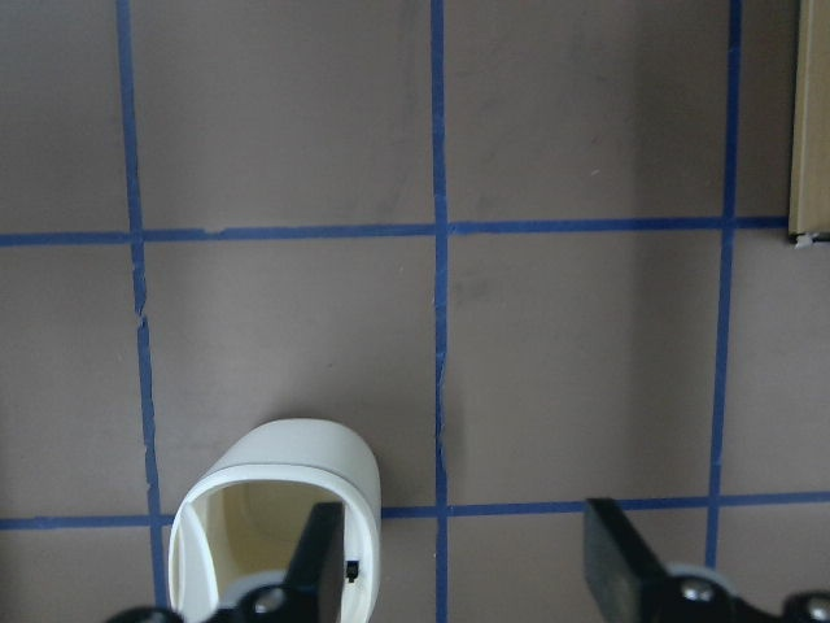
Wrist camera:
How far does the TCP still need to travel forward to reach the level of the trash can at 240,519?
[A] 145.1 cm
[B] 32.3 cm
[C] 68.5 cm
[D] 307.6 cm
B
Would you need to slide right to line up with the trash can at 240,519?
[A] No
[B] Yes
A
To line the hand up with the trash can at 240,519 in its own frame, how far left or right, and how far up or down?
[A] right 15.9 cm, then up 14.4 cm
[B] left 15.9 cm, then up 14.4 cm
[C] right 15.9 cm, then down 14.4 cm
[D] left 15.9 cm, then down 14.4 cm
D
